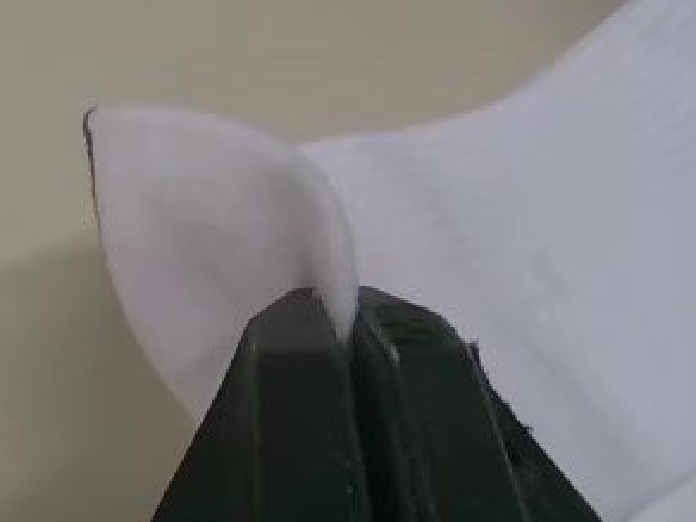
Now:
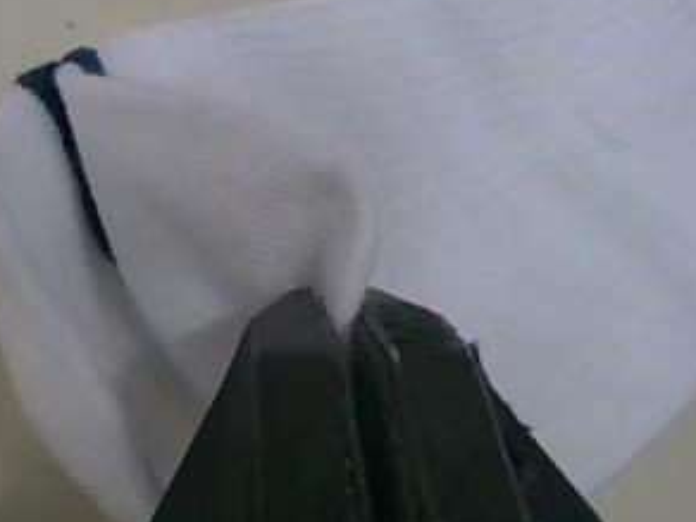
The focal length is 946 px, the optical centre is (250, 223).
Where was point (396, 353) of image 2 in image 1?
on the gripper
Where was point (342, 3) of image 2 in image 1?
out of view
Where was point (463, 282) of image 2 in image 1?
out of view
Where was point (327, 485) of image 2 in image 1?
on the gripper
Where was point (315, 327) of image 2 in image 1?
on the gripper
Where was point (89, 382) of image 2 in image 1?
out of view
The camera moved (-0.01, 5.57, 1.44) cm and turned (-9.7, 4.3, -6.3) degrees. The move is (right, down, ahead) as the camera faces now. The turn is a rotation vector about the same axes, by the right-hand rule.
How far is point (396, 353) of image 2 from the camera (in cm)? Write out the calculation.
Match in image 1: it moves with the camera, so can't triangulate
Depth by eye ≈ 7.5 cm
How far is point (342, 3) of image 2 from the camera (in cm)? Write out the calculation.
Match in image 1: out of view, so can't triangulate
Depth by eye ≈ 13.9 cm
